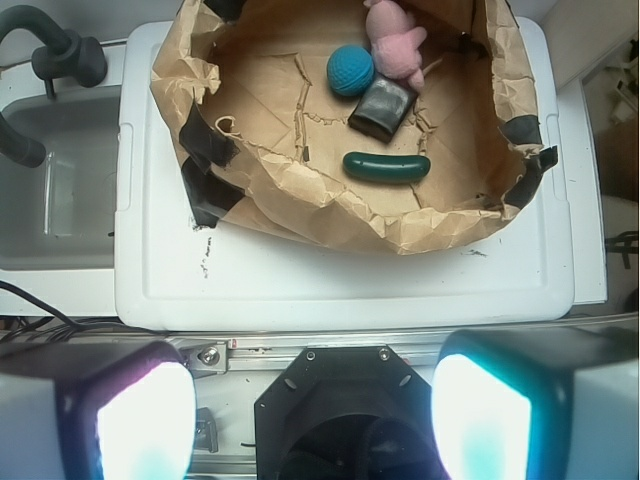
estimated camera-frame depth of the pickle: 27.6 centimetres.
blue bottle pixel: Not in the image.
